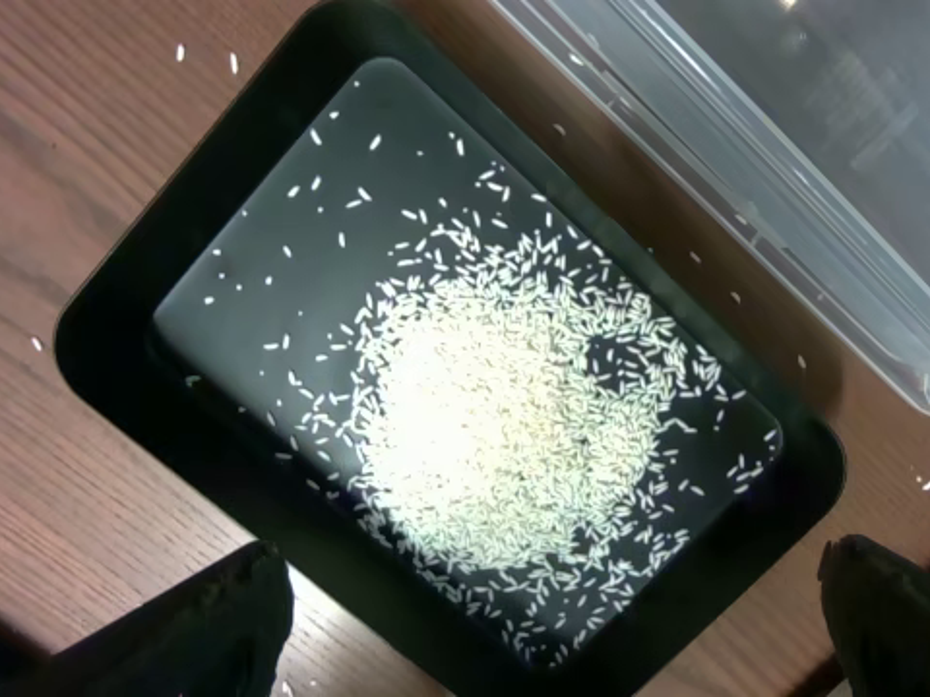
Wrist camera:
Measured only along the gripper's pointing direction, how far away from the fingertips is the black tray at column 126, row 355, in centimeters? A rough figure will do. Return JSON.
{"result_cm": 16}

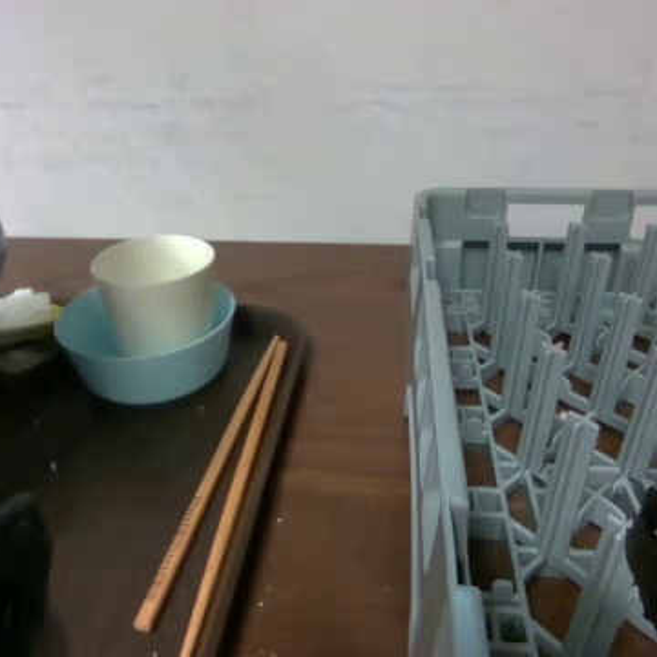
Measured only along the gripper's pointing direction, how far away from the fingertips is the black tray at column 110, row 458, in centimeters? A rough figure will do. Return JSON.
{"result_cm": 21}

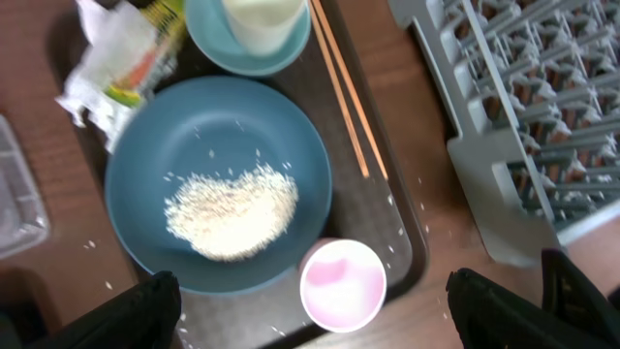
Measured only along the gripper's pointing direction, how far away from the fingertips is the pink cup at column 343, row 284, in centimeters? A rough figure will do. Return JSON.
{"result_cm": 15}

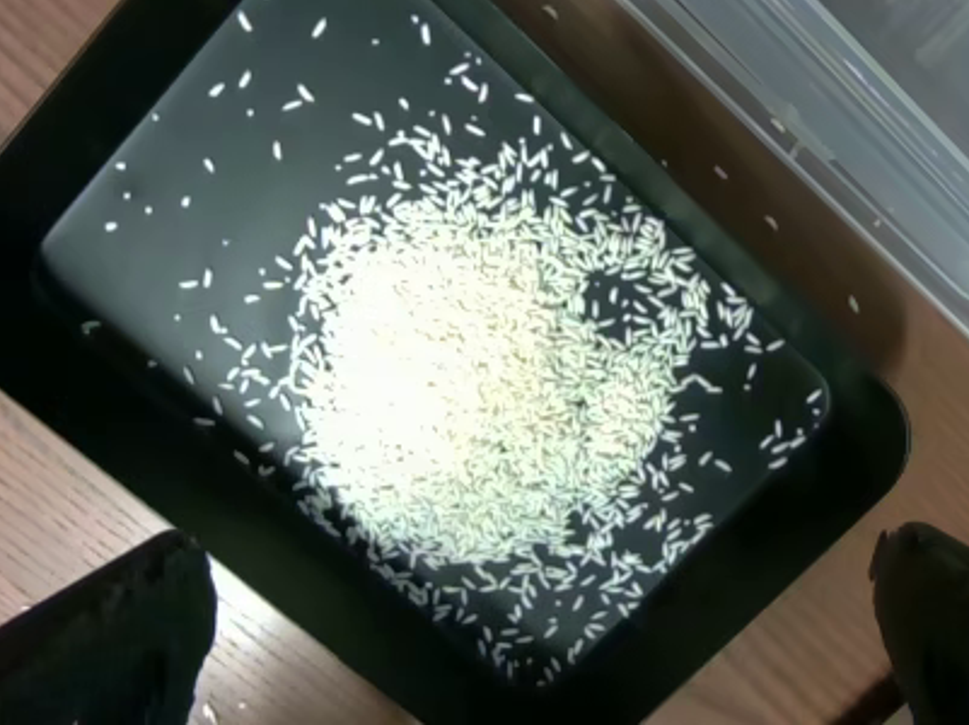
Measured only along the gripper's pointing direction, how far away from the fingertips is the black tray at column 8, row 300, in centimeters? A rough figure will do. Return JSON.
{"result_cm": 16}

